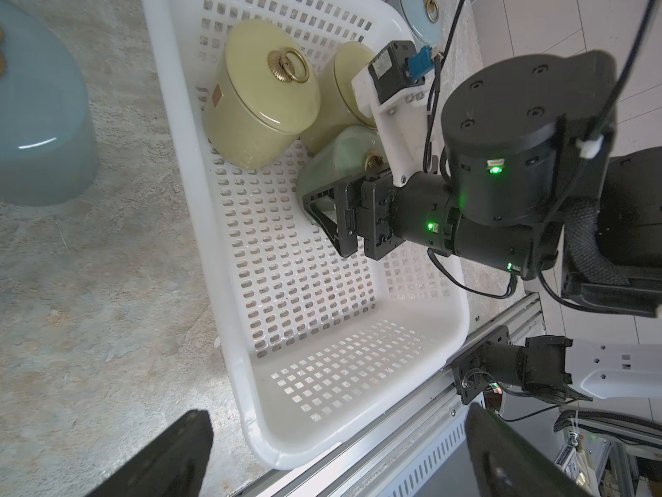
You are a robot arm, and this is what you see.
Which is nearer to the camera, would you say: point (448, 241) or point (213, 305)?

point (213, 305)

quick check: point (425, 321) or point (175, 67) closer to cam?

point (175, 67)

Point (142, 475) or point (285, 313), farther from camera?

point (285, 313)

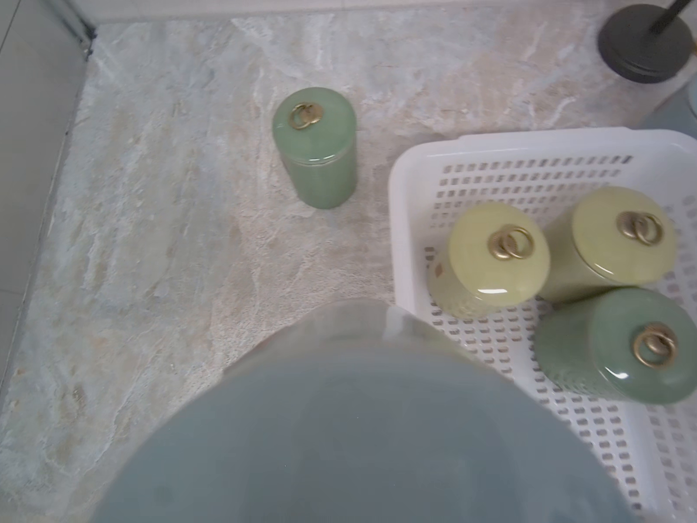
Which is nearer to the camera, would you say: point (52, 238) or point (651, 169)?

point (651, 169)

quick check: point (329, 286) or point (347, 36) closer to cam?

point (329, 286)

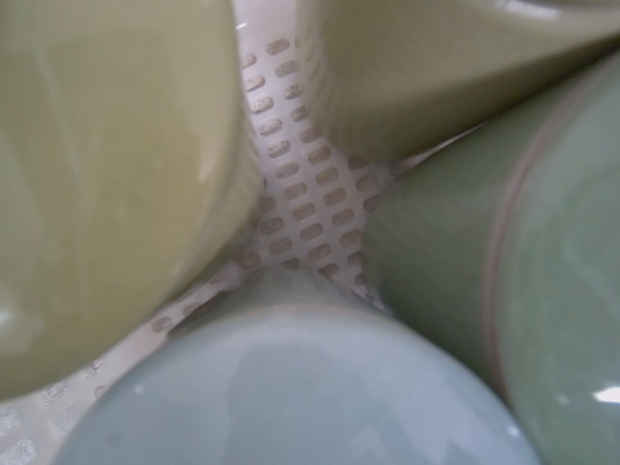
Which is nearer to the camera, would you say: point (526, 179) or point (244, 275)?

point (526, 179)

